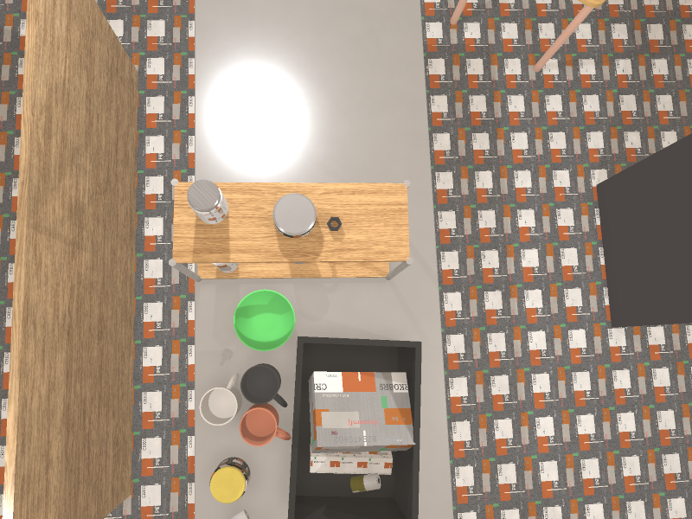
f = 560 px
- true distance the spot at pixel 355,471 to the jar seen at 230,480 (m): 0.27
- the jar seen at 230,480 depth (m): 1.22
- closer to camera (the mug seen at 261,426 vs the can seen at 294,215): can
